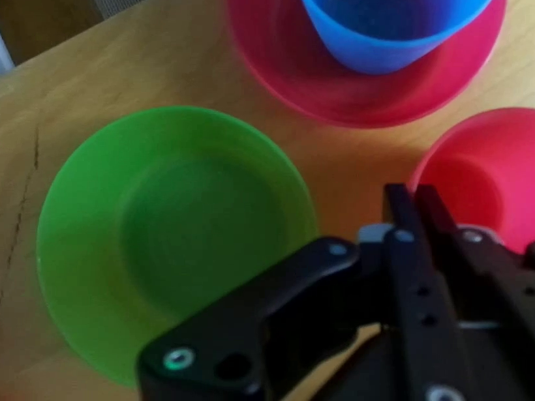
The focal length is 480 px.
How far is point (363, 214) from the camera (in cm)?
24.5
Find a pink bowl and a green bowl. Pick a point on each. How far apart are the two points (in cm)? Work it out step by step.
Pink bowl: at (521, 170), depth: about 22.3 cm
Green bowl: at (179, 209), depth: about 24.3 cm
Gap in the image plane: about 16.7 cm
Depth gap = 24.3 - 22.3 = 2.0 cm
Straight-line distance = sqrt(gap in the image plane^2 + depth gap^2) = sqrt(16.7^2 + 2.0^2) = 16.8 cm
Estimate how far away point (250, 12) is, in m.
0.223
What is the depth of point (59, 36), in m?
1.054
